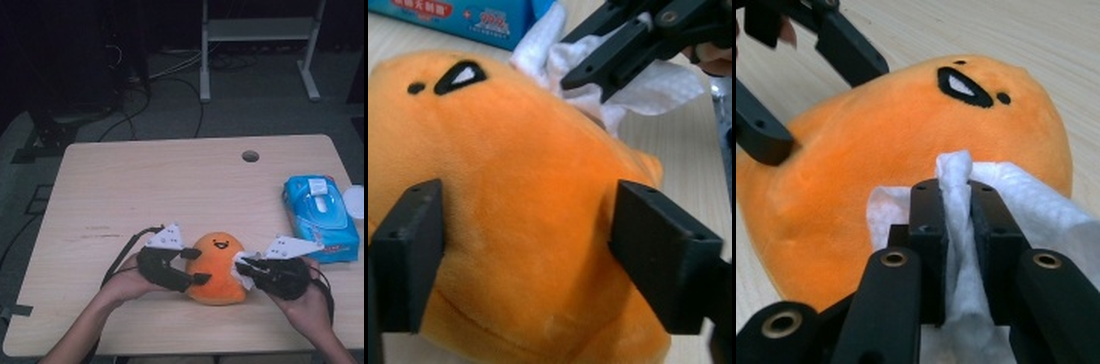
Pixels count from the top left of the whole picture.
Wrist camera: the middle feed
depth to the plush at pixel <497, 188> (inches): 4.1
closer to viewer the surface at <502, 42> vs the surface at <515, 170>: surface at <515, 170>
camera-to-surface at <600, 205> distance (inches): 4.0
